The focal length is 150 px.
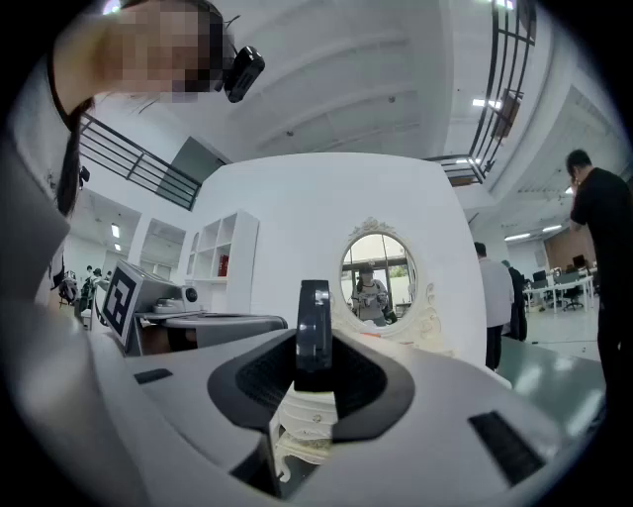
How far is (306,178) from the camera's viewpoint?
1261mm

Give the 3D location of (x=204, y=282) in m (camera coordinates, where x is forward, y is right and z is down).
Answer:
(1.277, -1.123, 0.295)

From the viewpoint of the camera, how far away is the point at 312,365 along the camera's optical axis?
0.078 metres

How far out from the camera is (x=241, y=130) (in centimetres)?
267.5

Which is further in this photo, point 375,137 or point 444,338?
point 375,137

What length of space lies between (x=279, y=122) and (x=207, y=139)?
1740 mm

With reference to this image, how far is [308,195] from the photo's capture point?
3.903 ft

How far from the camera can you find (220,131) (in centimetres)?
248.4

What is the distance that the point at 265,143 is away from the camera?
319.8cm

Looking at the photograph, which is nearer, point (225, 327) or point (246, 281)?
point (225, 327)

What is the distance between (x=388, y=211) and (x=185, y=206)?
147.79 inches

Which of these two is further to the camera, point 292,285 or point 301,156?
point 301,156

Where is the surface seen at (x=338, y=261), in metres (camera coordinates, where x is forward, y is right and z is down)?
(0.916, 0.137, 0.054)

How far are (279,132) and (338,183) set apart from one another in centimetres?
313.4

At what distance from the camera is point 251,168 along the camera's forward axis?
70.50 inches

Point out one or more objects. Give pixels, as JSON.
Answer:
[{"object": "slim case", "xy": [315, 328]}]

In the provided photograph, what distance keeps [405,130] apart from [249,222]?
3.111 meters

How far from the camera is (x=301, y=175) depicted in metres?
1.304
